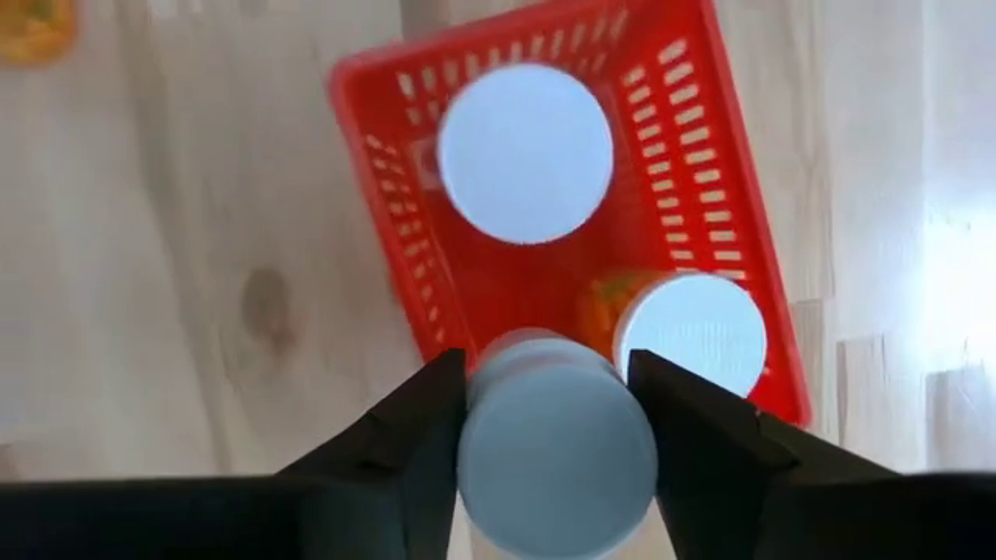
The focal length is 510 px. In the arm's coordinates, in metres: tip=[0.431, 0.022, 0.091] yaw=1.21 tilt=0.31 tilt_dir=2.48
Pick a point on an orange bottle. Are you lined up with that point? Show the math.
Orange bottle: at (50, 41)
Spot straight below the gripper: (556, 366)
Gap right in the image ≈ -0.158 m
Gap up in the image ≈ 0.094 m
Image right, in the arm's axes = (cos(yaw), sin(yaw)) = (cos(1.21), sin(1.21)) = (0.353, 0.936)
Image up, in the arm's axes = (-sin(yaw), cos(yaw)) = (-0.936, 0.353)
Move = gap right · image right + gap up · image up = -0.158 · (0.353, 0.936) + 0.094 · (-0.936, 0.353) = (-0.144, -0.115) m
Target = tip + move = (0.431, 0.022) + (-0.144, -0.115) = (0.287, -0.093) m
Distance to move = √((-0.144)² + (-0.115)²) = 0.184 m
Lined up (within 0.02 m)? 0.184 ≥ 0.02, so no
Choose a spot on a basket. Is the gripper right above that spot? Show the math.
Basket: at (679, 220)
Spot straight below the gripper: (556, 366)
Gap right in the image ≈ 0.062 m
Gap up in the image ≈ 0.036 m
Image right, in the arm's axes = (cos(yaw), sin(yaw)) = (cos(1.21), sin(1.21)) = (0.353, 0.936)
Image up, in the arm's axes = (-sin(yaw), cos(yaw)) = (-0.936, 0.353)
Move = gap right · image right + gap up · image up = 0.062 · (0.353, 0.936) + 0.036 · (-0.936, 0.353) = (-0.012, 0.071) m
Target = tip + move = (0.431, 0.022) + (-0.012, 0.071) = (0.419, 0.093) m
Distance to move = √((-0.012)² + 0.071²) = 0.072 m
Lined up (within 0.02 m)? 0.072 ≥ 0.02, so no
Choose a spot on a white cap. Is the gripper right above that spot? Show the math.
White cap: at (523, 133)
Spot straight below the gripper: (556, 366)
Gap right in the image ≈ -0.005 m
Gap up in the image ≈ 0.055 m
Image right, in the arm's axes = (cos(yaw), sin(yaw)) = (cos(1.21), sin(1.21)) = (0.353, 0.936)
Image up, in the arm's axes = (-sin(yaw), cos(yaw)) = (-0.936, 0.353)
Move = gap right · image right + gap up · image up = -0.005 · (0.353, 0.936) + 0.055 · (-0.936, 0.353) = (-0.053, 0.015) m
Target = tip + move = (0.431, 0.022) + (-0.053, 0.015) = (0.378, 0.037) m
Distance to move = √((-0.053)² + 0.015²) = 0.055 m
Lined up (within 0.02 m)? 0.055 ≥ 0.02, so no
